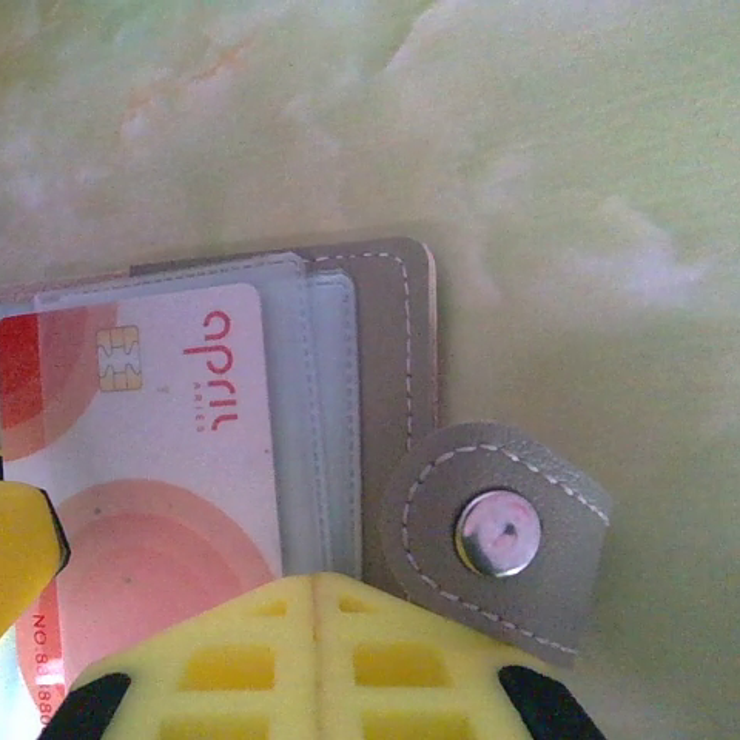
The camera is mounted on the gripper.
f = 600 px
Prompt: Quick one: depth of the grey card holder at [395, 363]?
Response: approx. 0.091 meters

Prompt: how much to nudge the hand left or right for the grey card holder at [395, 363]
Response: right by 0.012 meters

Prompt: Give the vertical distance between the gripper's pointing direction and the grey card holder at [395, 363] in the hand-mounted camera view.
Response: up by 0.035 meters

